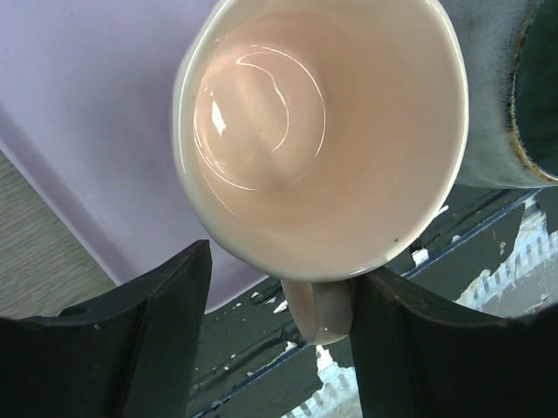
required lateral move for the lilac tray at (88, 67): Left
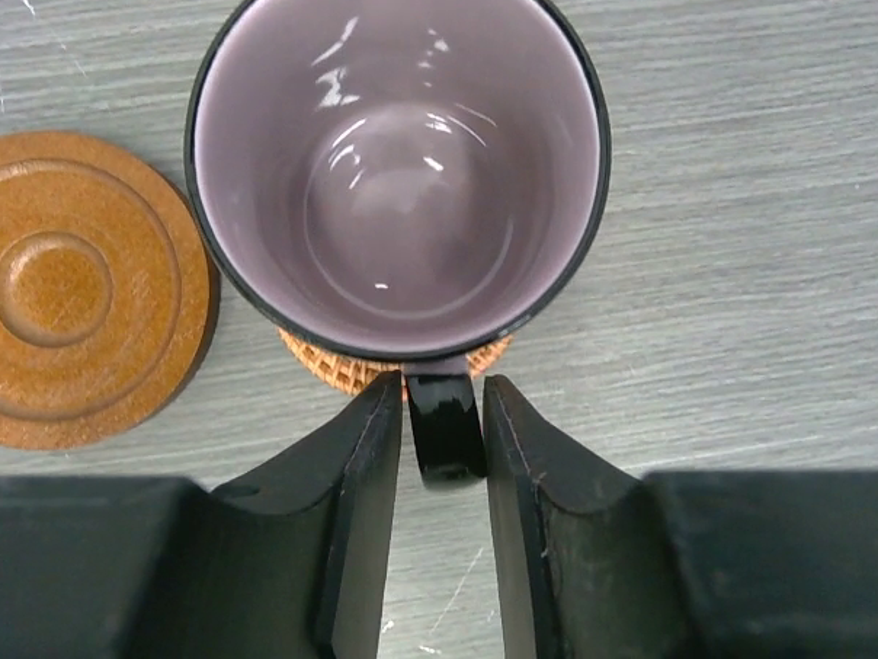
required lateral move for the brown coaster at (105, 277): Left
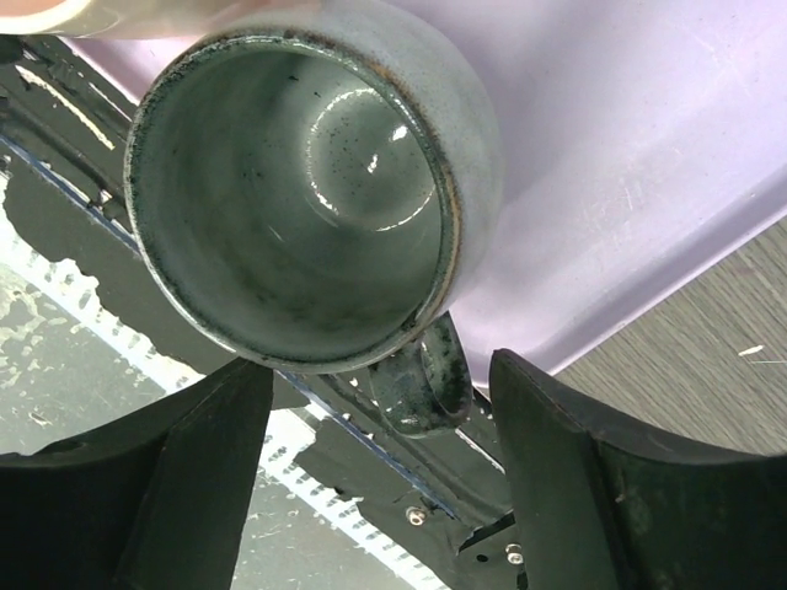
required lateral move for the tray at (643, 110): Right
